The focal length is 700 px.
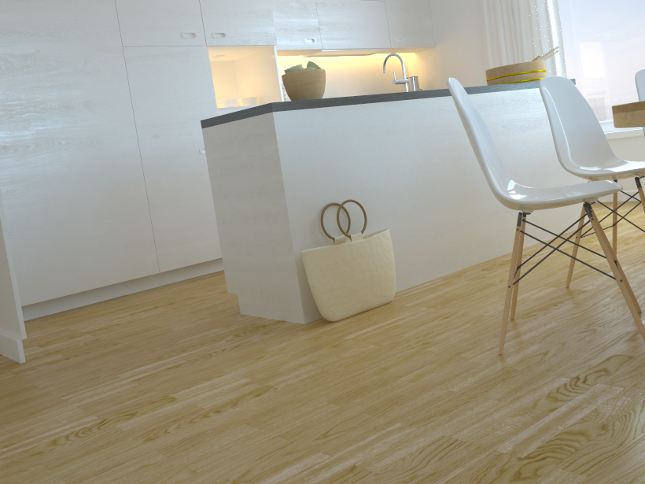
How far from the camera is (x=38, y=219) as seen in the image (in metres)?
4.07

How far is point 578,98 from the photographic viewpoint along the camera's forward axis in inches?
120

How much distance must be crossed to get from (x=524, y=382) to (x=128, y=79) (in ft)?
10.9

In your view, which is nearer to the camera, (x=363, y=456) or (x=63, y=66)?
(x=363, y=456)

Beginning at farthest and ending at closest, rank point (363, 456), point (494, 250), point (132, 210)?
point (132, 210) > point (494, 250) > point (363, 456)

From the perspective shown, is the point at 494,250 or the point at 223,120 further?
the point at 494,250

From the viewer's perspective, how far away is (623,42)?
5176 millimetres

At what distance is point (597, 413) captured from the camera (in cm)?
168

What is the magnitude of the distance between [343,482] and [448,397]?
1.64 ft

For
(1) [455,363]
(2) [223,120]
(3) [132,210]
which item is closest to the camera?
(1) [455,363]

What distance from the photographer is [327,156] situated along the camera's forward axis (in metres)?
3.08

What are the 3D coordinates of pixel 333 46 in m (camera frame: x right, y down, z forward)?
(0.09, -1.62, 5.69)

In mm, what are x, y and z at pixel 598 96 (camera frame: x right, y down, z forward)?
(2206, -1162, 5428)

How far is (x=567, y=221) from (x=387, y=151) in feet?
5.23

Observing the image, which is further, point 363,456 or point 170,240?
point 170,240

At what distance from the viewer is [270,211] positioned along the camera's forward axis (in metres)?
3.05

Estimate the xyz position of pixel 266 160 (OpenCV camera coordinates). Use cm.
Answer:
(-24, -35, 300)

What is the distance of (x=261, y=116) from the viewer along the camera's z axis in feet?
9.72

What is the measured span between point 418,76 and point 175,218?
3.20m

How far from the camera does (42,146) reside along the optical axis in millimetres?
4070

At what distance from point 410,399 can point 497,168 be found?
921mm

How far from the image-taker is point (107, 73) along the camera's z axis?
14.1 feet

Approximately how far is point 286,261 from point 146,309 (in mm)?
1219
